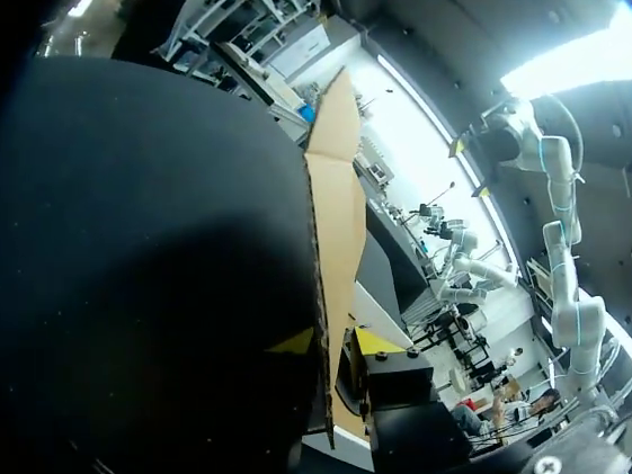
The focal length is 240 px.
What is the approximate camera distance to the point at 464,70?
2.579 meters

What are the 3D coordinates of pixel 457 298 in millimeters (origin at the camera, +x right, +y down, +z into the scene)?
(1149, 500, 1637)

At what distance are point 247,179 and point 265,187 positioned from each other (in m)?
0.038

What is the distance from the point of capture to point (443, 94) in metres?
3.330

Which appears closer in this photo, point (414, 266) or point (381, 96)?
point (414, 266)

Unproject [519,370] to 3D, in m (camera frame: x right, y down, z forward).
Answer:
(4.921, 3.263, 3.444)

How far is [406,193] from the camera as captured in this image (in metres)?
4.386

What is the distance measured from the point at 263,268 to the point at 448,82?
15.714ft

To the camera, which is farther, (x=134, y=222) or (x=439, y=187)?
(x=439, y=187)

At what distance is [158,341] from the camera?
0.105 metres

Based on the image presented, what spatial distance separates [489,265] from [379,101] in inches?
158.48

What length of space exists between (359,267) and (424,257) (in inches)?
153.45

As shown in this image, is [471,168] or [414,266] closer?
[414,266]

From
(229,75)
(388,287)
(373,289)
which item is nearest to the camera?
(373,289)

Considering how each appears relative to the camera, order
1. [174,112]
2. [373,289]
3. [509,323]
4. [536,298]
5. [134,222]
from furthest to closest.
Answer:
[509,323] → [536,298] → [373,289] → [174,112] → [134,222]

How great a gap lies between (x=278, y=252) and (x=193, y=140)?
19.0 centimetres

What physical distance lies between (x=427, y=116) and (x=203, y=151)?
480.9 cm

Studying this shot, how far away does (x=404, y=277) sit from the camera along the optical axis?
4.096 ft

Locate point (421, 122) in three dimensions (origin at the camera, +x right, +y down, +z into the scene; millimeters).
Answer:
(2009, -2276, 3909)

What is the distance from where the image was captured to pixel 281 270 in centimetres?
25.5

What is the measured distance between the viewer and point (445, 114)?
3.488 meters

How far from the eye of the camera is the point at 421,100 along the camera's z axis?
3.598 m

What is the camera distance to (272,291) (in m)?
0.221
